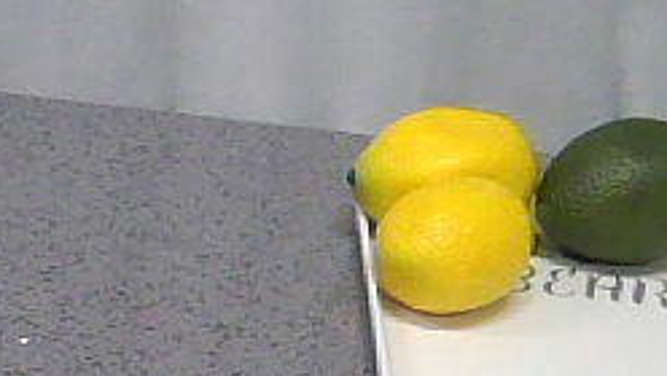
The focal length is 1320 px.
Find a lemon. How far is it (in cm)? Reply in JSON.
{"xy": [455, 240], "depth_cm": 53.6}
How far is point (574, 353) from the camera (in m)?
0.547
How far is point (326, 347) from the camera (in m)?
0.537
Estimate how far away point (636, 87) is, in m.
0.742
